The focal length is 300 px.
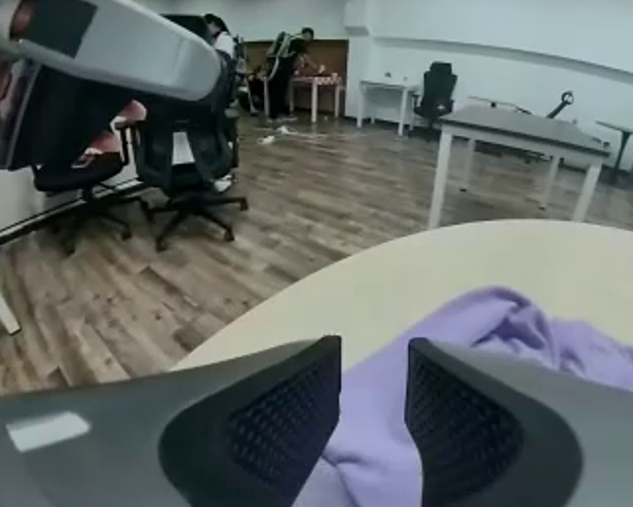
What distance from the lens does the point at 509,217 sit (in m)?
1.891

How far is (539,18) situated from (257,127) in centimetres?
428.5

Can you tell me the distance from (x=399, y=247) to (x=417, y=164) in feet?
9.444

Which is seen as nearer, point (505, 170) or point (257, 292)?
point (257, 292)

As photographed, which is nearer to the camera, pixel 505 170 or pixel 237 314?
pixel 237 314

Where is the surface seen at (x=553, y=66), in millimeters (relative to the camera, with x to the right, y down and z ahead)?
(3084, -2411, 2641)

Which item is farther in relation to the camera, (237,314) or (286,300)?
(237,314)

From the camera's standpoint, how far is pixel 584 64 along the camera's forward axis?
2368mm

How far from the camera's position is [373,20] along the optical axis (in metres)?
3.733

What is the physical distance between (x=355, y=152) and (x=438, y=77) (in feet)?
6.456

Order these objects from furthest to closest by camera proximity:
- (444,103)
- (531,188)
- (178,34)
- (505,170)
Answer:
(444,103), (505,170), (531,188), (178,34)

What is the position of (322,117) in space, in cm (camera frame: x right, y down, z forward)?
(4.4, -235.9, 487.9)

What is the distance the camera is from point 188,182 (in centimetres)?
145.8

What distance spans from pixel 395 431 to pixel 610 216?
304.9cm

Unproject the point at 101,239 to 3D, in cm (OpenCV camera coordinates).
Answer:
(-129.7, -3.6, 168.4)

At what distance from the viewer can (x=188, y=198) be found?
62.89 inches

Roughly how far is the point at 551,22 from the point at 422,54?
6.343 ft

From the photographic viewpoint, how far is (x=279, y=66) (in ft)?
13.556

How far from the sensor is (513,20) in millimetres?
2615

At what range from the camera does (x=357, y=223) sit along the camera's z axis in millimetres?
1880

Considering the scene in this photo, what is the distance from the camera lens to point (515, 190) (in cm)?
232.6

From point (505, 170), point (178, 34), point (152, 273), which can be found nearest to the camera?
point (178, 34)

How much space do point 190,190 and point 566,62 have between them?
4.539 meters
